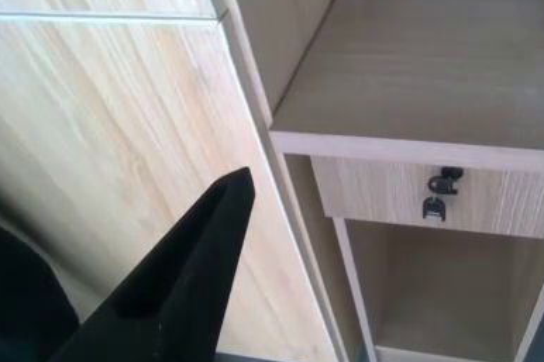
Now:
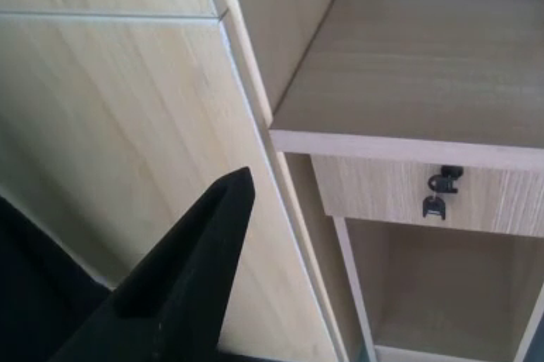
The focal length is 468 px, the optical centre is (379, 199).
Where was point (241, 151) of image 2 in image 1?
[241, 152]
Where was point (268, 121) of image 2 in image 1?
[268, 123]
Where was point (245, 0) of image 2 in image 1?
[245, 1]
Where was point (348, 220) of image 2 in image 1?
[348, 221]
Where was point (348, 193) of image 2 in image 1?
[348, 195]
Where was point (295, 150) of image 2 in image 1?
[295, 151]
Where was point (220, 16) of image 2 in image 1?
[219, 17]
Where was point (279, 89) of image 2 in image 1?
[279, 90]
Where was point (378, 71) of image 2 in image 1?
[378, 72]
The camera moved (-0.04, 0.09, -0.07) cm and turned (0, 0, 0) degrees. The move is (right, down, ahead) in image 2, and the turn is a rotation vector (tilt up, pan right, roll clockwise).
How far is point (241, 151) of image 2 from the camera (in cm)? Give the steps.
Same point in image 1: (241, 152)
Lens distortion: small
Without the rotation = (241, 152) rotated by (0, 0, 0) degrees = (241, 152)
Shift in y = 152 − 151 = 1 px, too small to triangulate
Depth ≈ 46.4 cm
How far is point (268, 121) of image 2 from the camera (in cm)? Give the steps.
Same point in image 1: (268, 123)
Lens distortion: small
Without the rotation = (268, 123) rotated by (0, 0, 0) degrees = (268, 123)
Shift in y = 123 − 121 = 2 px, too small to triangulate
Depth ≈ 44.7 cm
